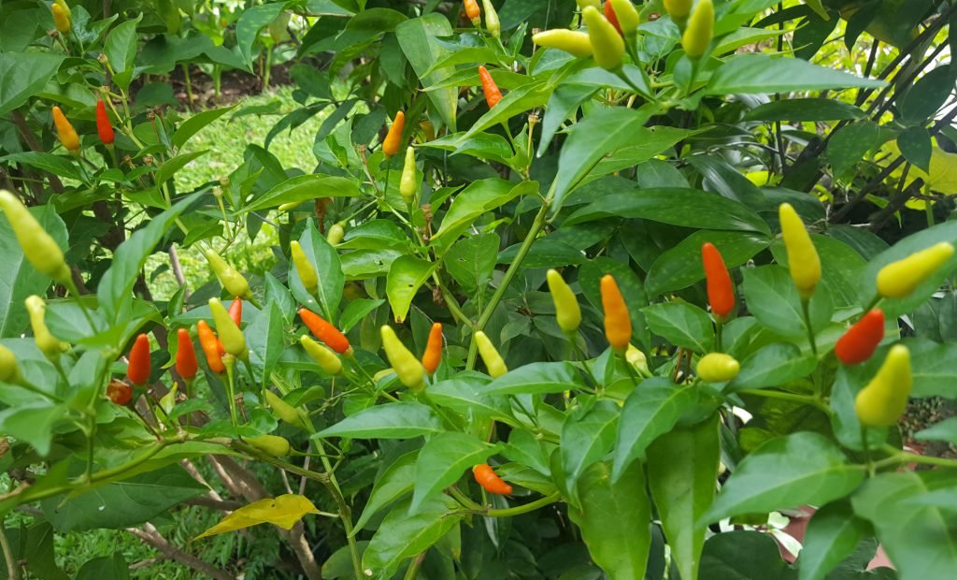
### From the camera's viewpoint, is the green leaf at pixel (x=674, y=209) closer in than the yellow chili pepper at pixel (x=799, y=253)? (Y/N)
N

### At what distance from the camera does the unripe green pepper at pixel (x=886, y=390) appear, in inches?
The unripe green pepper at pixel (x=886, y=390) sits about 14.6 inches away.

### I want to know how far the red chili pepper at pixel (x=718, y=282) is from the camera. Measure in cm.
It's roughly 43.9 centimetres from the lens.

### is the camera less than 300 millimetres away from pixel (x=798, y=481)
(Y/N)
N

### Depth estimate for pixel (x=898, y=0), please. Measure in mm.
I'd estimate 726 millimetres.

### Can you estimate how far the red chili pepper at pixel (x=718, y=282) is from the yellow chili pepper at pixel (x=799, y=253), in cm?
approx 4.0 centimetres

